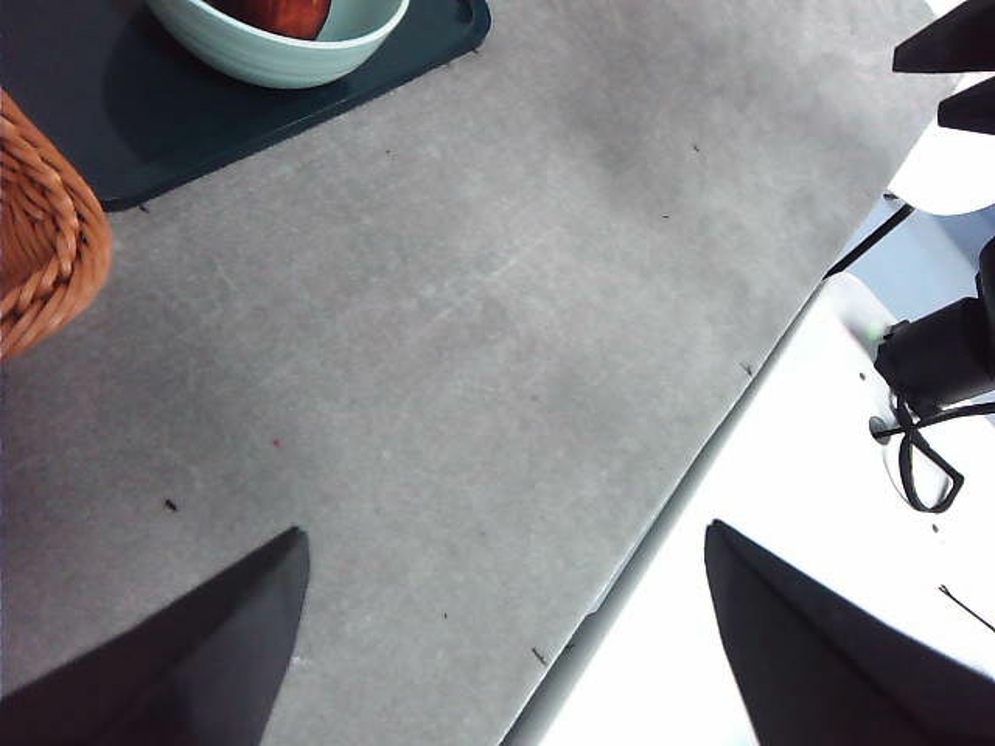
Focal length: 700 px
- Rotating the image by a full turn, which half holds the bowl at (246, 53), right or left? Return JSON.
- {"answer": "left"}
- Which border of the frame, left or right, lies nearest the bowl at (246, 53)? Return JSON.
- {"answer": "left"}
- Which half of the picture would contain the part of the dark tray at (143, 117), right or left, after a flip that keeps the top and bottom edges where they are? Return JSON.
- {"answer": "right"}
